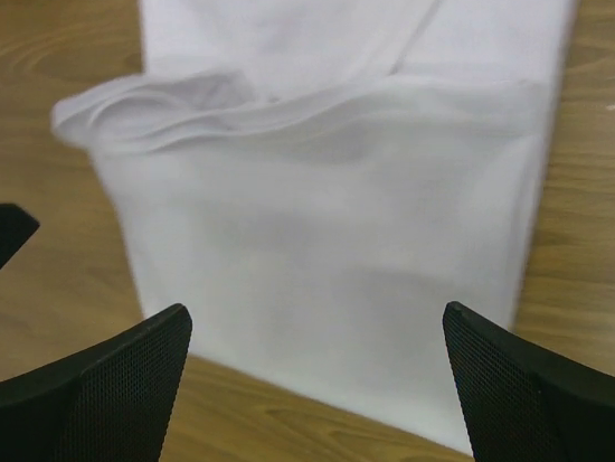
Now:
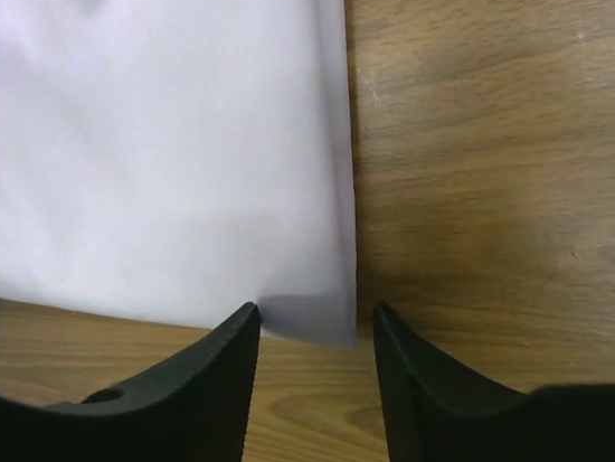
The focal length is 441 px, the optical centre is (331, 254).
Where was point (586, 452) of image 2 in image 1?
on the gripper
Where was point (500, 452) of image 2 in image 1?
on the gripper
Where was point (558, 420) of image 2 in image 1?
on the gripper
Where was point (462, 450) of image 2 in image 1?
on the gripper
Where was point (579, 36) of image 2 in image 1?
out of view
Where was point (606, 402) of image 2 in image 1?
on the gripper
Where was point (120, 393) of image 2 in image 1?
on the gripper
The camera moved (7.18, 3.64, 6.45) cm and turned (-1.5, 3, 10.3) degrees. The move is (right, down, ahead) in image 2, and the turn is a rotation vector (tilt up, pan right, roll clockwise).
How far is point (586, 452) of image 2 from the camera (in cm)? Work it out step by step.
Match in image 1: it moves with the camera, so can't triangulate
Depth ≈ 3.4 cm
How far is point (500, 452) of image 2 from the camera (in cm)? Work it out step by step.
Match in image 1: it moves with the camera, so can't triangulate
Depth ≈ 4.9 cm
